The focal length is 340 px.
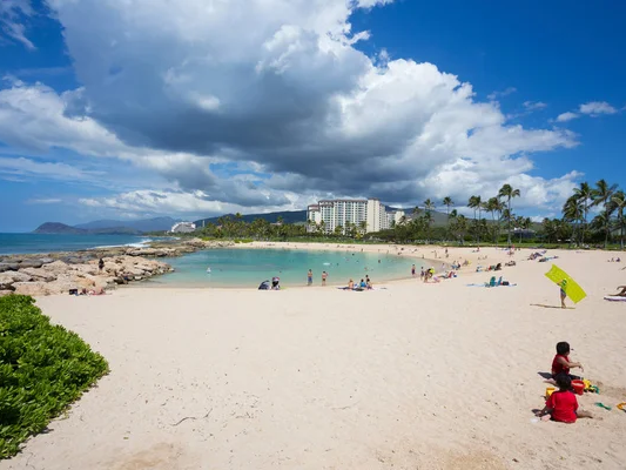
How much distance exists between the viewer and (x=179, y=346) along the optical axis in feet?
31.9

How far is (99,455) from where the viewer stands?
4.62 m

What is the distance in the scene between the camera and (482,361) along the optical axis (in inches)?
319

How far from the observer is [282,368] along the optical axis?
7929mm

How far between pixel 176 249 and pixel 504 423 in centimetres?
8259

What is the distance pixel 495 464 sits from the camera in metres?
4.36

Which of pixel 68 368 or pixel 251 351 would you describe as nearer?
pixel 68 368

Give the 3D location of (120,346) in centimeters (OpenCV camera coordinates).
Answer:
(-538, 313, 963)

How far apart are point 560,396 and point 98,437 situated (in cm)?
729

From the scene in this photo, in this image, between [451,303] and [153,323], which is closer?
[153,323]

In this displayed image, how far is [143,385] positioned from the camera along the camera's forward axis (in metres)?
6.94

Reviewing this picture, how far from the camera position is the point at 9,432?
4453 mm

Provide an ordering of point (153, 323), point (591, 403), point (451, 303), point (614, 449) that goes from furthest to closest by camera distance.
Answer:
point (451, 303) > point (153, 323) > point (591, 403) > point (614, 449)

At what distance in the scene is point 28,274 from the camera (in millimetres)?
27530

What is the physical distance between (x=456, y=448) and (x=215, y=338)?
7606mm

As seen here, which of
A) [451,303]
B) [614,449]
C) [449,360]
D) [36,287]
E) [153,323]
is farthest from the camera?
[36,287]

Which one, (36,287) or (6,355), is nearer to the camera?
(6,355)

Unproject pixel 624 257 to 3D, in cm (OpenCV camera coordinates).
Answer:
(3875, 292, 4017)

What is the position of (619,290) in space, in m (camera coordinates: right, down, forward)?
(16.18, 2.97, 17.04)

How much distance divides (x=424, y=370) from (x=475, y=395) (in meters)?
1.39

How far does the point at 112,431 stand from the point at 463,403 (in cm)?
589

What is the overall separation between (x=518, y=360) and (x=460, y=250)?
2736 inches

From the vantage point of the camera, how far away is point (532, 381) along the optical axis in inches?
274
